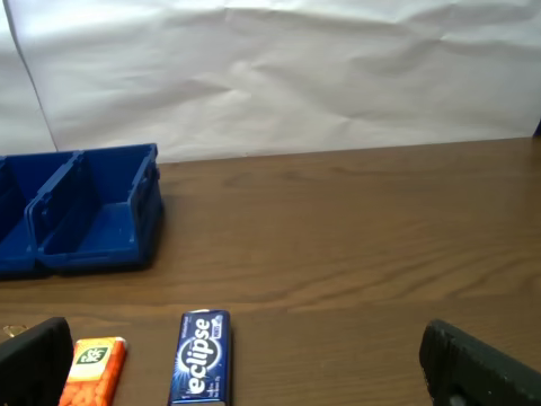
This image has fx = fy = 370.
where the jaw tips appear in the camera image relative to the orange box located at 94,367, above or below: above
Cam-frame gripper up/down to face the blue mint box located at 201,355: down
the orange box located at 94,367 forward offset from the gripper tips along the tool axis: 10.4 cm
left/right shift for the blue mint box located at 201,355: 3.6 cm to the left
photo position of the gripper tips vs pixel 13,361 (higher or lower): higher
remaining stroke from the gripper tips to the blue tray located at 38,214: 22.9 cm
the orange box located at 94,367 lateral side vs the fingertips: left
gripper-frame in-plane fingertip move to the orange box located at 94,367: 11.5 cm to the left and 15.4 cm down
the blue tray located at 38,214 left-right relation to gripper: left
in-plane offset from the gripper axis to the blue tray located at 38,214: 20.6 cm to the left and 10.0 cm down
